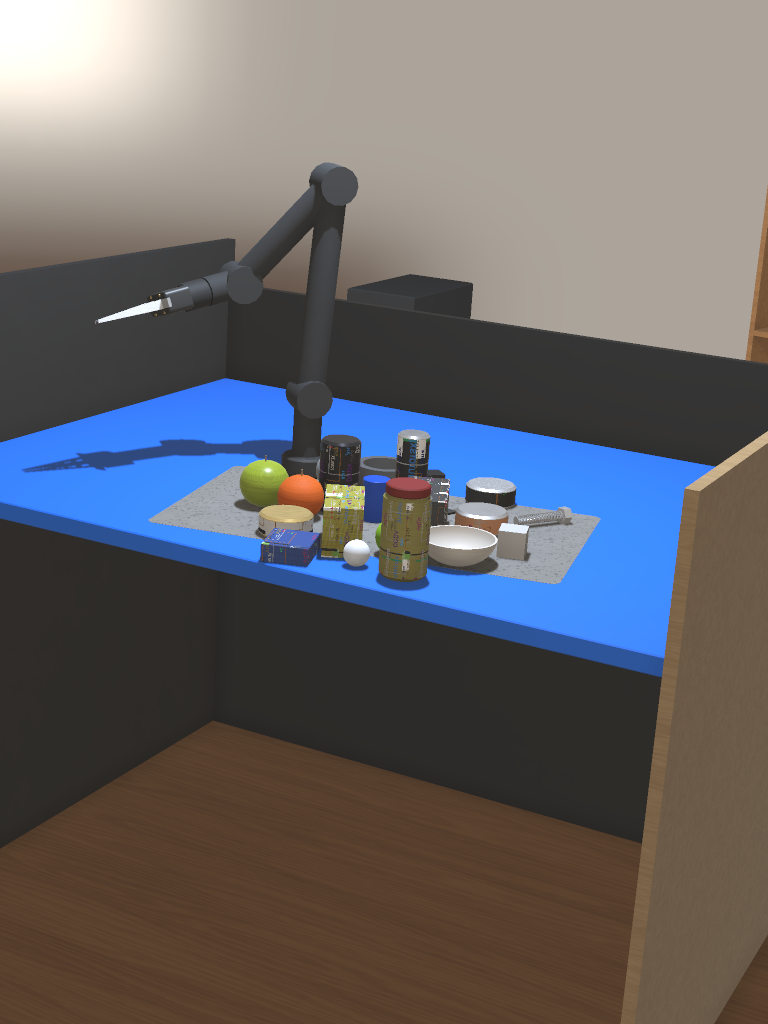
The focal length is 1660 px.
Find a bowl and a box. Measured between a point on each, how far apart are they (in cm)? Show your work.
Bowl: pixel (460, 544), depth ≈ 254.6 cm
Box: pixel (342, 518), depth ≈ 246.7 cm
Gap across the image ≈ 18.4 cm
Depth gap = 254.6 − 246.7 = 7.9 cm
Distance = √(gap across the image² + depth gap²) = √(18.4² + 7.9²) = 20.0 cm
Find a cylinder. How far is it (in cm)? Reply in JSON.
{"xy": [374, 497], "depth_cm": 265.5}
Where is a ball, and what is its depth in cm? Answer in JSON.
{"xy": [356, 553], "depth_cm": 243.2}
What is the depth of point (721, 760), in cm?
248.6
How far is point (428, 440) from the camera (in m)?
2.696
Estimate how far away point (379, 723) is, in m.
3.655
